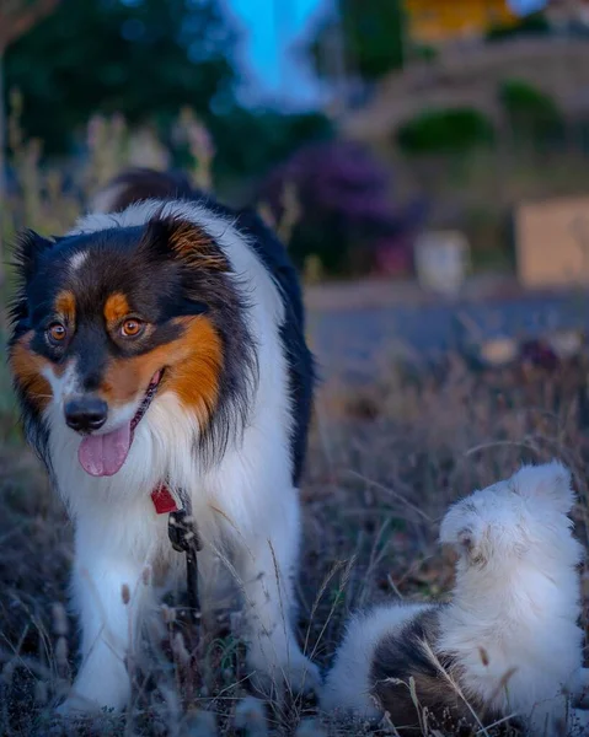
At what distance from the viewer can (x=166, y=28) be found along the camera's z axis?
853 inches

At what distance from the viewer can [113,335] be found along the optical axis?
2.94m

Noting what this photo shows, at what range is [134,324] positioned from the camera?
2.98m

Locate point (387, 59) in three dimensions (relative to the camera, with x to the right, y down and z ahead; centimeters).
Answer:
(350, -1158, 3391)

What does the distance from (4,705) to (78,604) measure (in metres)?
0.67

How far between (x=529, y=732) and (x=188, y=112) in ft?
17.2

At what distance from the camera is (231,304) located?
3.15 meters

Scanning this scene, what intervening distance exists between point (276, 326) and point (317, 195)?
18221 millimetres

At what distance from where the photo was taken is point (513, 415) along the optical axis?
4.69 m

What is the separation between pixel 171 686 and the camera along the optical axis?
8.78 feet

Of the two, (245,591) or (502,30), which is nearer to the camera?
(245,591)

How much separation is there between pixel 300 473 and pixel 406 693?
1251mm

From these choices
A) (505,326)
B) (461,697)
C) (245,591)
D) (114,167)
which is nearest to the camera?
(461,697)

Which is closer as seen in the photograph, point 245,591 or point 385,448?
point 245,591

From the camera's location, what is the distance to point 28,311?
3178 mm

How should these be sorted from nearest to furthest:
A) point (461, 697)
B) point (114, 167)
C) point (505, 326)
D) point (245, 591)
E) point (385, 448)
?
point (461, 697) < point (245, 591) < point (385, 448) < point (114, 167) < point (505, 326)

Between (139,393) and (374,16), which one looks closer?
(139,393)

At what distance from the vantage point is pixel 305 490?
4.97 meters

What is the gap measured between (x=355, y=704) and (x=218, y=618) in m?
0.89

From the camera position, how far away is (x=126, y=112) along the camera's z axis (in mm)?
21688

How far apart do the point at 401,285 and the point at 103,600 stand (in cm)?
1611

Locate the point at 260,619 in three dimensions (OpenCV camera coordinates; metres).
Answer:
(-0.12, 0.91, 3.26)

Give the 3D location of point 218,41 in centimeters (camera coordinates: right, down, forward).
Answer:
(-187, -804, 2222)
